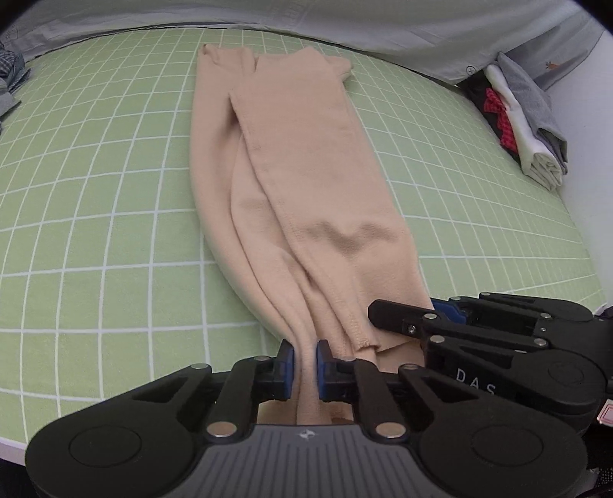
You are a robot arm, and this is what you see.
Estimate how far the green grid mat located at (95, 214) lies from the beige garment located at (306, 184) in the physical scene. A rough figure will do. 17 cm
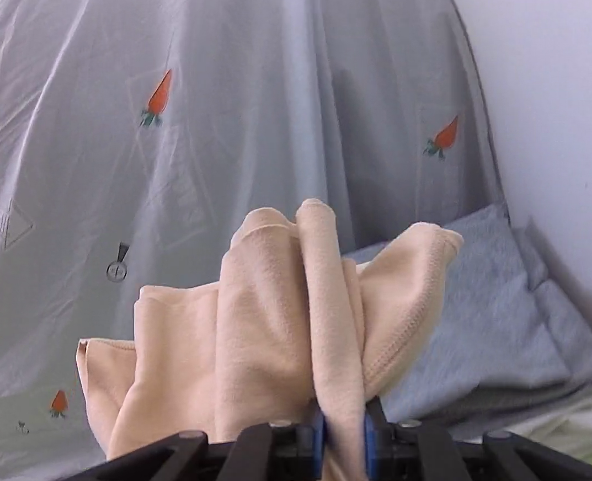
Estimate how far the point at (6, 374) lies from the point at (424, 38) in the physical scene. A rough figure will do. 77 cm
